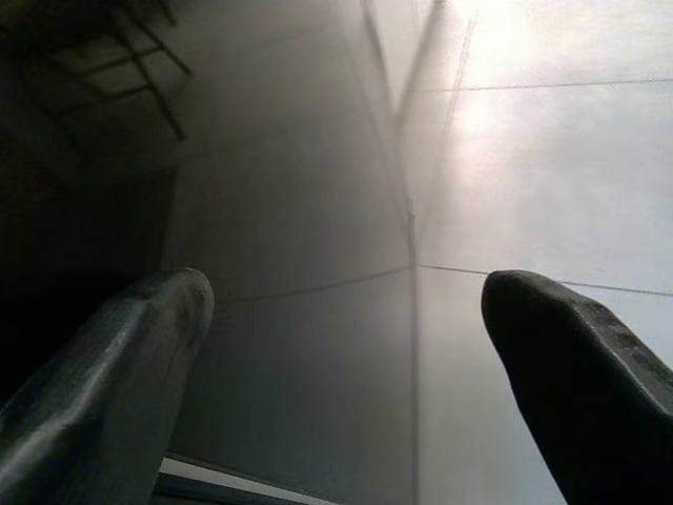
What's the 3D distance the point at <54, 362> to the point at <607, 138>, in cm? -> 112.9 cm
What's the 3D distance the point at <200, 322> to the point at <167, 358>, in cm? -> 1.4 cm
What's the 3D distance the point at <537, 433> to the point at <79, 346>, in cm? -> 8.3 cm
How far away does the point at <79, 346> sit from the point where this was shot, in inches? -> 2.6 in
